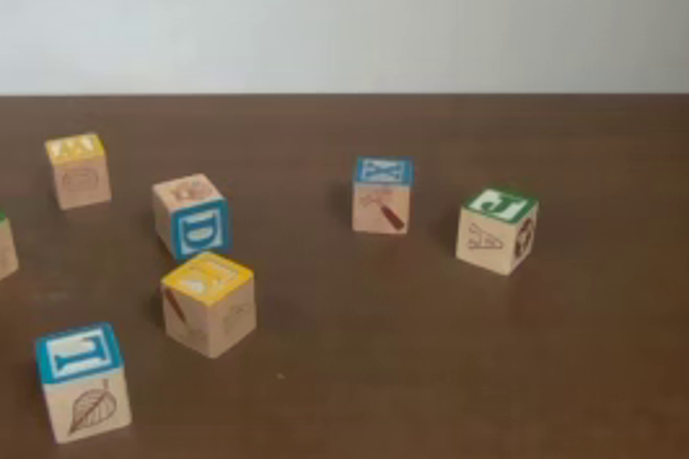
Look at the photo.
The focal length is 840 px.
Q1. With the gripper fingers opening to 1.3 cm, is the block at (84,369) narrow enough to fit between them? Return a boolean.
A1. false

Q2. Determine whether the blue-edged cube at (192,211) must move left or right to become horizontally centred in the image.
A2. right

Q3. Imagine someone sliding the block at (84,369) over to the blue-edged cube at (192,211). Right or left, in the image?
A3. right

Q4. Vertically in the image, from the block at (84,369) to the blue-edged cube at (192,211): up or down?
A4. up

